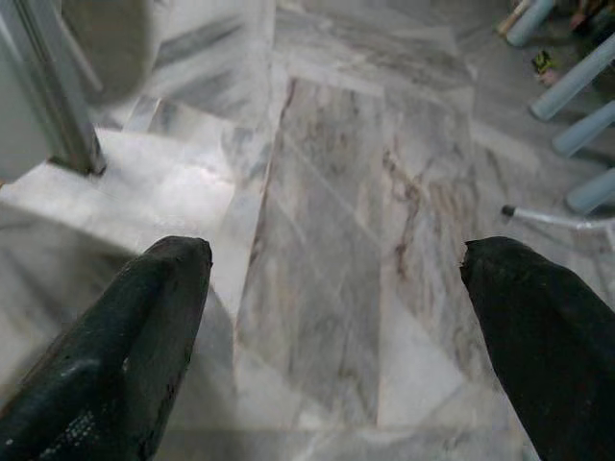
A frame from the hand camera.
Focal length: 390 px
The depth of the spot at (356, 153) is 105.5cm.
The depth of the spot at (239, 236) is 85.0cm.
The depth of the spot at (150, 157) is 87.3cm.
